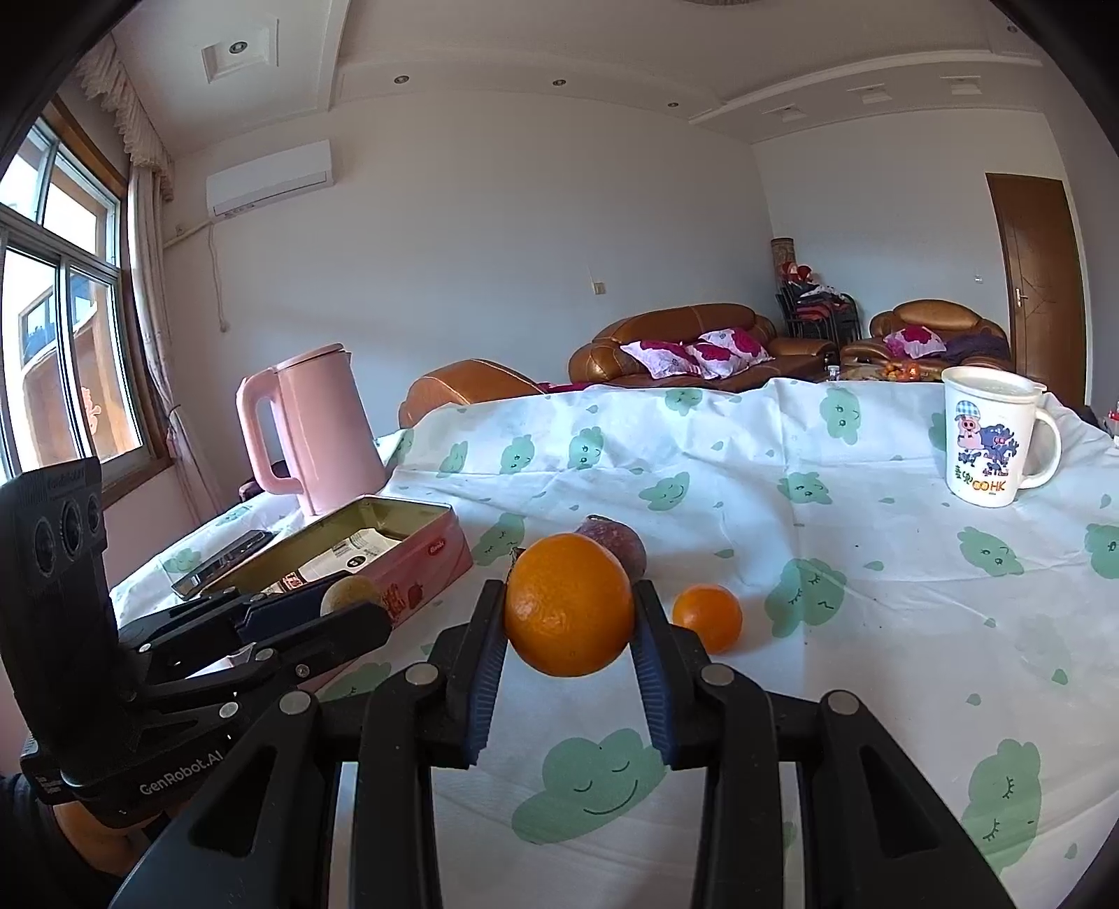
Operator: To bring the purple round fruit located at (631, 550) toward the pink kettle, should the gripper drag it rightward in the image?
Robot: no
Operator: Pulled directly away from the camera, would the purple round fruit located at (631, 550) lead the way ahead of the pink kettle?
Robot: no
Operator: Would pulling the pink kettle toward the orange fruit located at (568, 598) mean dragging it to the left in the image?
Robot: no
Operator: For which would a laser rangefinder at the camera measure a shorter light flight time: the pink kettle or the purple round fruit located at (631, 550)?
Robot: the purple round fruit
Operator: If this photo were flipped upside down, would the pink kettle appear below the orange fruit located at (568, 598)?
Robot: yes
